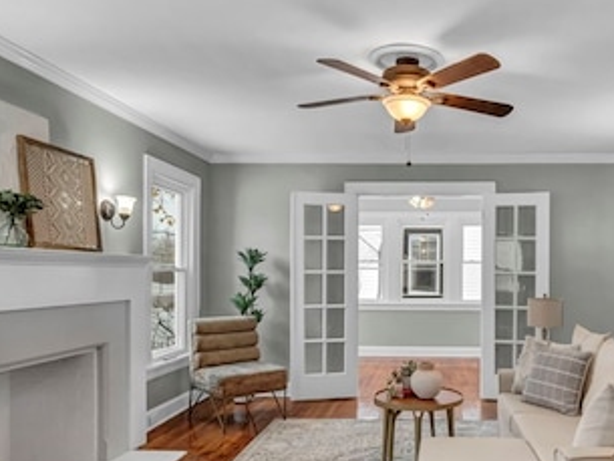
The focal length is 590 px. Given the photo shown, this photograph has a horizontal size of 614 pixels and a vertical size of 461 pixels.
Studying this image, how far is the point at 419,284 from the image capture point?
883 cm

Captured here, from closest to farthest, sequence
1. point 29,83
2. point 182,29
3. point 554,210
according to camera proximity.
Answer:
1. point 182,29
2. point 29,83
3. point 554,210

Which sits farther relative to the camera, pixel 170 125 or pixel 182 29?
pixel 170 125

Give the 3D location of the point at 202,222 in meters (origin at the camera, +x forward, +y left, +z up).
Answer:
(6.43, 1.01, 0.06)

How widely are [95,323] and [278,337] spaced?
2440mm

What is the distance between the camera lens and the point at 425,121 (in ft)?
16.0

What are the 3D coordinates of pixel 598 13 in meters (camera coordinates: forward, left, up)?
(2.66, -1.38, 1.03)

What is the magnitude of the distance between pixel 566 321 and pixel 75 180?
4637 millimetres

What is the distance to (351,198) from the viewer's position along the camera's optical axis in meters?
6.27

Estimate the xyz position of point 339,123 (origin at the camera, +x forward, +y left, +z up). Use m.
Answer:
(5.07, -0.30, 0.88)

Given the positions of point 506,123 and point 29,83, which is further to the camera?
point 506,123

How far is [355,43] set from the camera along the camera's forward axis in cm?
323

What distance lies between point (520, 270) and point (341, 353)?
2.08 m

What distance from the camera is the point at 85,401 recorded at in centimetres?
428

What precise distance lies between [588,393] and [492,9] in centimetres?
227

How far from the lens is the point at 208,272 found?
6.53 meters

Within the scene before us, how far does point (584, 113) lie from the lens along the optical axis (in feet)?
14.2

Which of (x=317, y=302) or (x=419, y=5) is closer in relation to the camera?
(x=419, y=5)

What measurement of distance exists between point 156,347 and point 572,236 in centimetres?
424

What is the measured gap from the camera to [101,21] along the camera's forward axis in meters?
3.28

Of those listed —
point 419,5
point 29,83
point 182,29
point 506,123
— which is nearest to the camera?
point 419,5

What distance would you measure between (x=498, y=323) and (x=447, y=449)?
11.6 ft

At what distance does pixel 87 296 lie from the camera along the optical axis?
4.08 meters
